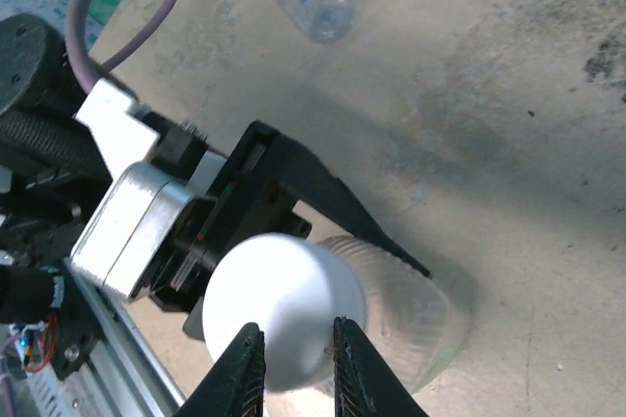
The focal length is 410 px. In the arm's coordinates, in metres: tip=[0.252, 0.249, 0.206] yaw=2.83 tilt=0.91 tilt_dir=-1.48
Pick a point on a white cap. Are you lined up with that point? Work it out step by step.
White cap: pixel (282, 311)
Going straight down, the gripper lands at: (299, 343)
Offset right in the picture ≈ -0.005 m
Offset up in the picture ≈ 0.008 m
Picture right, in the arm's axes = (cos(yaw), sin(yaw)) = (cos(2.83), sin(2.83)) = (-0.952, 0.307)
Picture up, in the arm's axes = (-sin(yaw), cos(yaw)) = (-0.307, -0.952)
Move = offset right × picture right + offset up × picture up = -0.005 × (-0.952, 0.307) + 0.008 × (-0.307, -0.952) = (0.002, -0.009) m
Target = tip + move = (0.252, 0.249) + (0.002, -0.009) = (0.254, 0.240) m
Distance to move = √(0.002² + (-0.009)²) = 0.009 m
Lined up (within 0.02 m)? 0.009 < 0.02, so yes
